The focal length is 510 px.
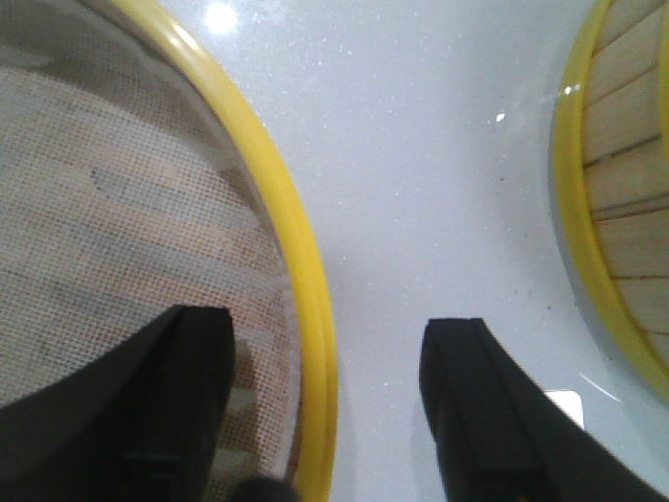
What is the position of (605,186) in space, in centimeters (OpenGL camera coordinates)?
(8.0, 1.2, -15.2)

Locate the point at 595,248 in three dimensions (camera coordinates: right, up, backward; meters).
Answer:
(0.081, -0.006, -0.161)

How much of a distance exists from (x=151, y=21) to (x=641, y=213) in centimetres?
13.2

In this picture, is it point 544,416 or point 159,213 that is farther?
point 159,213

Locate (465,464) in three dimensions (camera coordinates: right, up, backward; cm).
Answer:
(2.0, -3.6, -7.9)

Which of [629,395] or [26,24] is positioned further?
[629,395]

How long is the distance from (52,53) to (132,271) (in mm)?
63

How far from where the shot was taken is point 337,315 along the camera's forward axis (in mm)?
167

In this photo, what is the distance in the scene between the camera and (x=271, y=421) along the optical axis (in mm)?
135

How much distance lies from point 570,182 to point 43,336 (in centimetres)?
16.4

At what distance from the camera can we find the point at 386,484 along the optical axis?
0.16 m

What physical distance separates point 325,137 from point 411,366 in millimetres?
81

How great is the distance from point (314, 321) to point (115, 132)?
0.270 ft

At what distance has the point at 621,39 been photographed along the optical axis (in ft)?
0.50

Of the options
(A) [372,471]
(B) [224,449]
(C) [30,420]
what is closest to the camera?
(C) [30,420]

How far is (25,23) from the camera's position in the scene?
0.447 feet

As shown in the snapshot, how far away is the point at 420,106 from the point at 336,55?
34mm

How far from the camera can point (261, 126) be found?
0.11 m

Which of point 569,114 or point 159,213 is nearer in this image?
point 159,213

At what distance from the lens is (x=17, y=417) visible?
0.232 feet

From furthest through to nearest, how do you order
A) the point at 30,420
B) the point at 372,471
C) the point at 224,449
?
the point at 372,471, the point at 224,449, the point at 30,420

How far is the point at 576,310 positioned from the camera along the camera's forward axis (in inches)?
6.80

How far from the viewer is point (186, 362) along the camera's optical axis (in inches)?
3.75
